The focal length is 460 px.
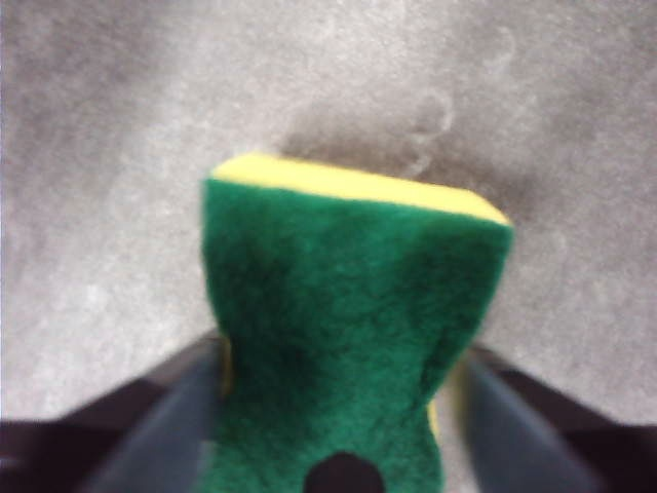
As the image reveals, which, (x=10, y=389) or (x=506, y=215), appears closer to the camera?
(x=506, y=215)

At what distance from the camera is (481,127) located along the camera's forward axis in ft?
0.413

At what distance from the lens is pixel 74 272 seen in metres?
0.145

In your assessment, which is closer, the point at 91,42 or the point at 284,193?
the point at 284,193

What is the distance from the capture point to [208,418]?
0.359 ft

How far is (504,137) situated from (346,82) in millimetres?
45

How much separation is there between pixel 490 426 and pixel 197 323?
0.089m

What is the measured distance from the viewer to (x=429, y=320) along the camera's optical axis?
0.106 meters

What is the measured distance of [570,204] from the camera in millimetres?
126

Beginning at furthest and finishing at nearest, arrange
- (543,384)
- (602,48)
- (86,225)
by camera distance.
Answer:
1. (86,225)
2. (602,48)
3. (543,384)

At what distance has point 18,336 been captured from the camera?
151 mm

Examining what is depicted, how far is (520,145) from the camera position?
125mm

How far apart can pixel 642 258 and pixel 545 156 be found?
38 mm

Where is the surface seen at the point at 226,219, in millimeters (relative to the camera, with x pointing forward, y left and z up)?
(107, 26, 6)

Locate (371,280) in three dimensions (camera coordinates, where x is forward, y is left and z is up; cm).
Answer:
(10.3, -0.8, -0.8)

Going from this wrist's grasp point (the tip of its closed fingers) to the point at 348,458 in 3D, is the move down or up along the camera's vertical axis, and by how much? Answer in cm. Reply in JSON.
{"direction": "down", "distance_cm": 2.4}

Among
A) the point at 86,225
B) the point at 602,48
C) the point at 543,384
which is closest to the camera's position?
the point at 543,384

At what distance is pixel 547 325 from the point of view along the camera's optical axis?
13.1 centimetres

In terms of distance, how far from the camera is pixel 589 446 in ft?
0.225

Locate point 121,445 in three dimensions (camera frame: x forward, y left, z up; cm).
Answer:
(7.3, 3.4, -3.2)

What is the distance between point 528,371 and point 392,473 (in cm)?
5.0

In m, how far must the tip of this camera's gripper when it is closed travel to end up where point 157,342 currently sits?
0.057

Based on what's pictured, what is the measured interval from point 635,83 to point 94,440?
14.3 cm

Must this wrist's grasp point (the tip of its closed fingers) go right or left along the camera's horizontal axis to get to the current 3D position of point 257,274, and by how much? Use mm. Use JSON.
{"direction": "left", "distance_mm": 18}

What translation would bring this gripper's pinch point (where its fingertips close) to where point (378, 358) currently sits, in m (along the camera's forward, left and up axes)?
(-0.027, -0.010, 0.000)

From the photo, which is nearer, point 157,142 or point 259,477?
point 259,477

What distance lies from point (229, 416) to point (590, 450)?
0.080m
